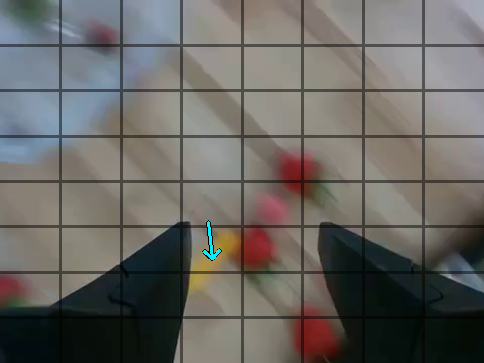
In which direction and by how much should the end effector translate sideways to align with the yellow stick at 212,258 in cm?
2.9 centimeters to the left

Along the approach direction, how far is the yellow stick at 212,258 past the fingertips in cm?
Around 14.3 centimeters

